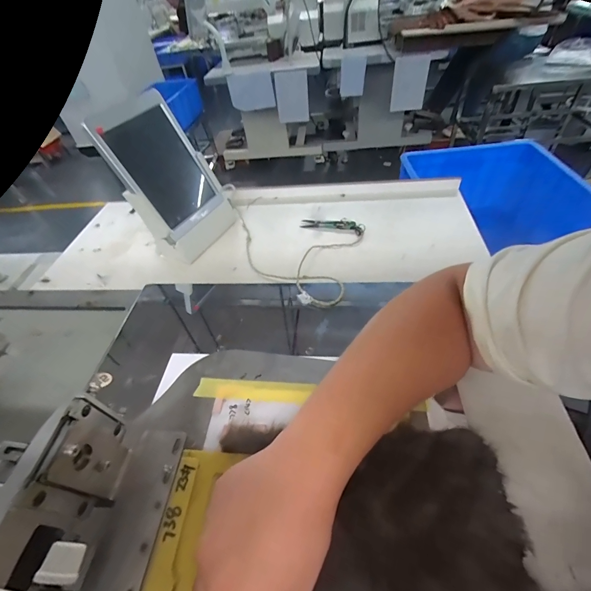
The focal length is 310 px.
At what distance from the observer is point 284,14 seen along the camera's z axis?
2017 millimetres

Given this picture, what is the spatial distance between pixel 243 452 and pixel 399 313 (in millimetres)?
216

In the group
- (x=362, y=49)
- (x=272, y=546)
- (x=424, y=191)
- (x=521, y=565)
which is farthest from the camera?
(x=362, y=49)

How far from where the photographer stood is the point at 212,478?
0.304 meters

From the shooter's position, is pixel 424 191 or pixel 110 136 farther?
pixel 424 191

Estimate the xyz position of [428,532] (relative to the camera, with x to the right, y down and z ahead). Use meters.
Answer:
(0.111, 0.198, 0.257)

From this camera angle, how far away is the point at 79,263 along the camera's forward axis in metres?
0.600

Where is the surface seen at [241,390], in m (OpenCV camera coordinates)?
(-0.065, 0.115, 0.373)

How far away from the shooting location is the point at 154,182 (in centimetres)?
52.6

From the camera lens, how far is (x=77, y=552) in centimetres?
16.9

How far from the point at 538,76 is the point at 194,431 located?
93.08 inches

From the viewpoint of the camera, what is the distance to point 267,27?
2.206 meters

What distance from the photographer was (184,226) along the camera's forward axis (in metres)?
0.555

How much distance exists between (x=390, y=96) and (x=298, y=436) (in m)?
2.457

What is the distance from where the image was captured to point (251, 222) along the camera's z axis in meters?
0.636

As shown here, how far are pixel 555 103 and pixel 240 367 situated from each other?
102.85 inches

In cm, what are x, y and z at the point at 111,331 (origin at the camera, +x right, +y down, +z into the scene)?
(-28.1, 5.5, 47.3)

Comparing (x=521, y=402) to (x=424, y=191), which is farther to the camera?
(x=424, y=191)

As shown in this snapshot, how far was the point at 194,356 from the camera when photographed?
0.415 m

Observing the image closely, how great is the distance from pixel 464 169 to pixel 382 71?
1.529 metres

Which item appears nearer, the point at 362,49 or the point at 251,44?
the point at 362,49

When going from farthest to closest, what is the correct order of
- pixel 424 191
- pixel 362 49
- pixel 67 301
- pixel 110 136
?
pixel 362 49 → pixel 424 191 → pixel 67 301 → pixel 110 136

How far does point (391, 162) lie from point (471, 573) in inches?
100.71
